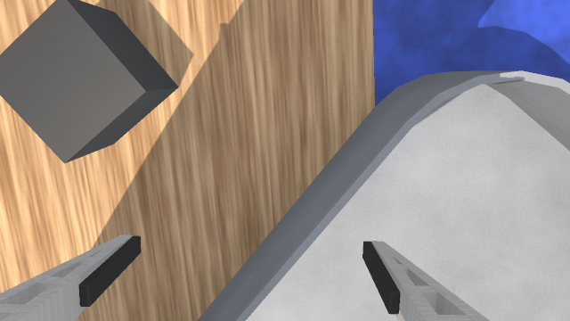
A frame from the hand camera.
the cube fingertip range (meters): 0.090
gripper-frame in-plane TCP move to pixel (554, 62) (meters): right: 0.134, then up: 0.061
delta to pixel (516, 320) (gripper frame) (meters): right: 0.131, then down: 0.070, then forward: 0.078
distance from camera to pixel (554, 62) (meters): 0.188
